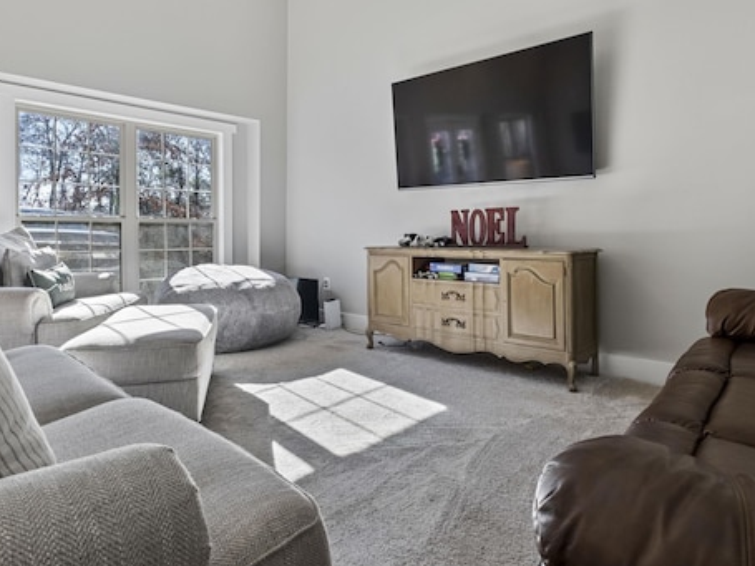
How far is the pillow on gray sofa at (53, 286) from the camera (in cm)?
278.9
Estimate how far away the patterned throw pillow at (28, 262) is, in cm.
272.1
